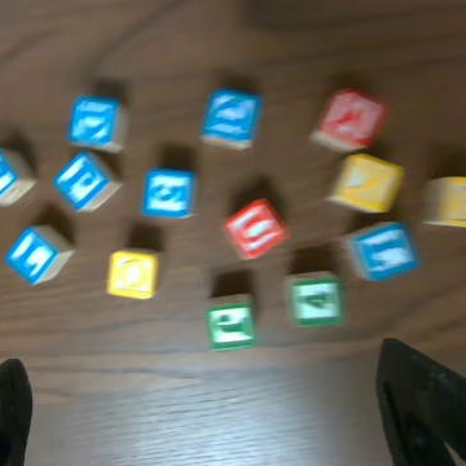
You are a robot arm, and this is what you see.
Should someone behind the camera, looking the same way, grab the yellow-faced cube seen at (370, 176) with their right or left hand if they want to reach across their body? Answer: Left
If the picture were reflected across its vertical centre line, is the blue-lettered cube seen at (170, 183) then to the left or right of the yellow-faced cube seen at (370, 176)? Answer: Right
